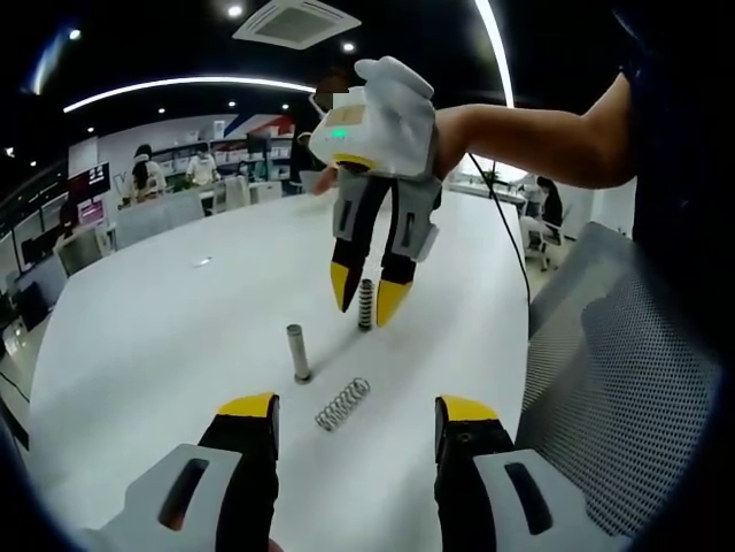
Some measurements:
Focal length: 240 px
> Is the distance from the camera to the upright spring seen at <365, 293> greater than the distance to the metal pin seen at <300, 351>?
Yep
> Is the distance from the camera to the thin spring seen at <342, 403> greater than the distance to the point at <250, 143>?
Nope
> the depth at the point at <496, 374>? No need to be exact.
20 cm
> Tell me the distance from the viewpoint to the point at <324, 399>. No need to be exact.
18 cm
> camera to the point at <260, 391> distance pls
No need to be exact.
18 cm
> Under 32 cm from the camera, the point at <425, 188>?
Yep
